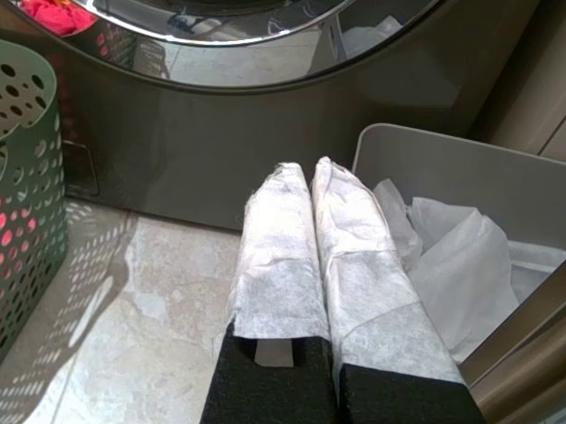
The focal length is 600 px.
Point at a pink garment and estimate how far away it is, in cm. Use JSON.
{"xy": [65, 18], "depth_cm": 60.1}
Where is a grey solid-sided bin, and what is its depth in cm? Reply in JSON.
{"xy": [549, 199], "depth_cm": 67.4}
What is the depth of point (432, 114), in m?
0.655
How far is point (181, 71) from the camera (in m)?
0.623
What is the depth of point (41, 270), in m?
0.747
